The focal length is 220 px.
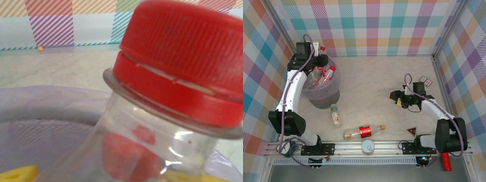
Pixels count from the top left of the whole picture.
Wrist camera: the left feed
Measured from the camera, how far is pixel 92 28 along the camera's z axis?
47.5 centimetres

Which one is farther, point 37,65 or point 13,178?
point 37,65

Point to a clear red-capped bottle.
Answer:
(166,127)

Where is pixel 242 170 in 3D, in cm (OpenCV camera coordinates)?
(22.2, 14.8, 41.9)

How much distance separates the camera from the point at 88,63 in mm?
474

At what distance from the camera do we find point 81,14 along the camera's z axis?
17.06 inches

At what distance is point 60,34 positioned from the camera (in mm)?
468

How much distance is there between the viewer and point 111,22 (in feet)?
1.544

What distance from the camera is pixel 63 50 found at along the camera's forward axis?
48.6 cm

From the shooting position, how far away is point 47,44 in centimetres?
48.7

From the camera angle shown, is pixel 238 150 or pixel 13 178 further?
pixel 238 150

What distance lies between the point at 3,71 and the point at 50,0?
0.583ft

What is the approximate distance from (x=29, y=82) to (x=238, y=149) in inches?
17.06

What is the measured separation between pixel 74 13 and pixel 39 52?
0.123m

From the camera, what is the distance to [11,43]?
46.1cm

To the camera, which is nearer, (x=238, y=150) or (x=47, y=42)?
(x=238, y=150)

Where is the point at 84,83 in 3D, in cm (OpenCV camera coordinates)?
(-7.9, -1.5, 44.7)

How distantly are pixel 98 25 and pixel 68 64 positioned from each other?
0.108m
